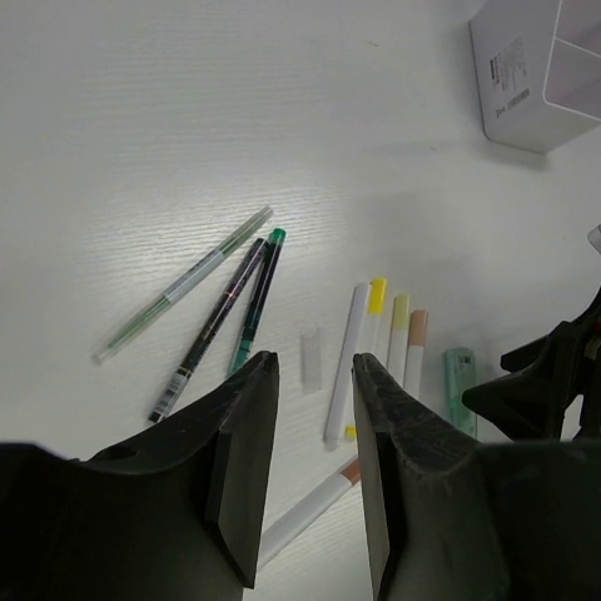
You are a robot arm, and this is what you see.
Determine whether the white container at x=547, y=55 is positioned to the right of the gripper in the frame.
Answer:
Yes.
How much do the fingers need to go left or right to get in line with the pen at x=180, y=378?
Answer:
Left by 87 millimeters.
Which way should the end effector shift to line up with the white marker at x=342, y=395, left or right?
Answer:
Right.
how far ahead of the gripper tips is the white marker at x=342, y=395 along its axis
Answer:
91 millimeters.
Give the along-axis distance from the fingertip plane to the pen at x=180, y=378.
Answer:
74 millimeters.
